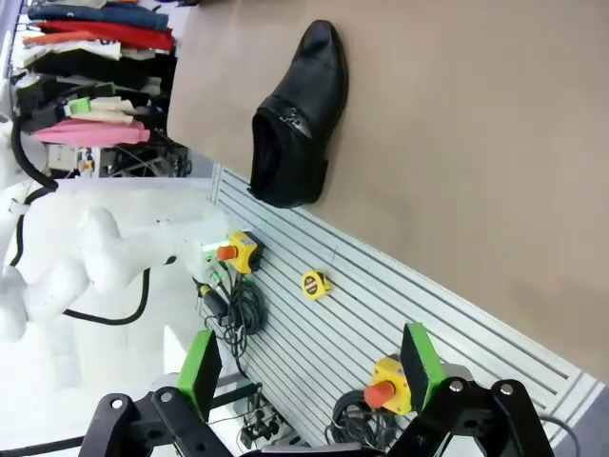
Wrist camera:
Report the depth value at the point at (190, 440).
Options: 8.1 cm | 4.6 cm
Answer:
8.1 cm
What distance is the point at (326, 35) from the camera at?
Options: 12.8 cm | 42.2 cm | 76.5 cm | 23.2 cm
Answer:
42.2 cm
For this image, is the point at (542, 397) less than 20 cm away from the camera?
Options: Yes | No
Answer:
No
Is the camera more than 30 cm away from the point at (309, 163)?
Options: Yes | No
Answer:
Yes
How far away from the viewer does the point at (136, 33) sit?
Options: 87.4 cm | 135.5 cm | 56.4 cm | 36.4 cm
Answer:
135.5 cm
